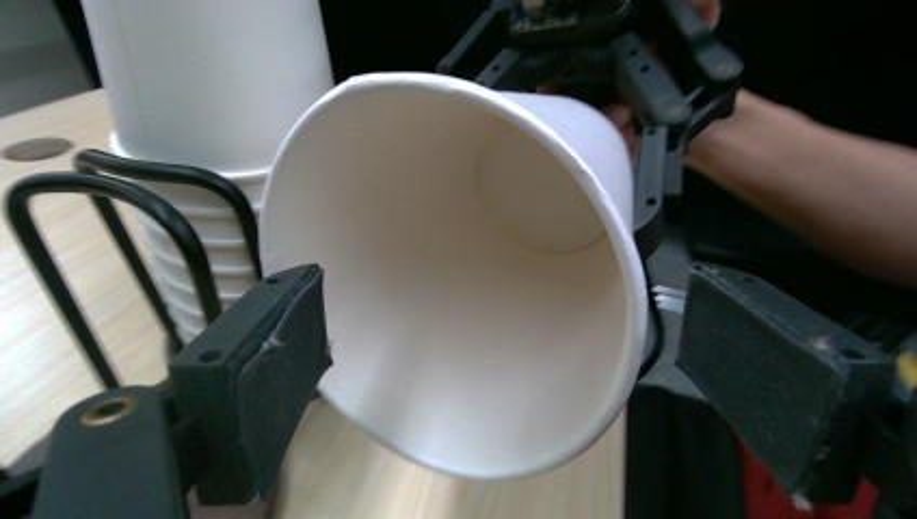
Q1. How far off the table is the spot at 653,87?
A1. 16.4 cm

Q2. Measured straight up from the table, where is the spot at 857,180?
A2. 10.3 cm

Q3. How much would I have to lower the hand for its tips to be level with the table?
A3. 13.4 cm

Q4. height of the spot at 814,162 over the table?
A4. 10.9 cm

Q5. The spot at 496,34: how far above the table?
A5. 16.5 cm

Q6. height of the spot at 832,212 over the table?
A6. 8.2 cm

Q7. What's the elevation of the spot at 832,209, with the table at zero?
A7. 8.4 cm

